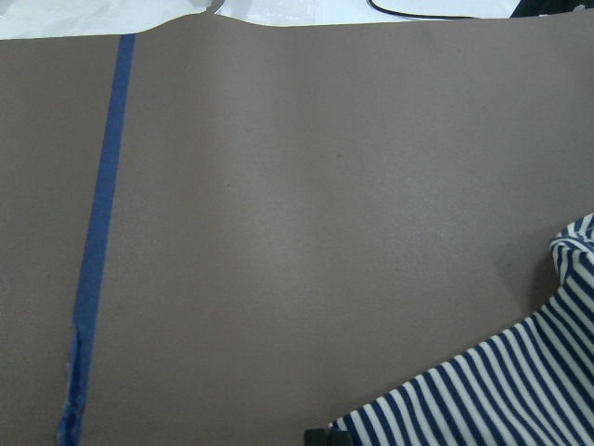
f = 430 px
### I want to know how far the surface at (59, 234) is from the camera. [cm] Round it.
Roughly 20 cm.

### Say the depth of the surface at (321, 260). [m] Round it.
Roughly 0.20 m.

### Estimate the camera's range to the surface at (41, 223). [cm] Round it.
Roughly 20 cm.

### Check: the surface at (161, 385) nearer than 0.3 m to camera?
Yes.

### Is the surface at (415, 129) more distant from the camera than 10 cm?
Yes.

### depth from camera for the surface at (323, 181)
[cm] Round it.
Roughly 22 cm.

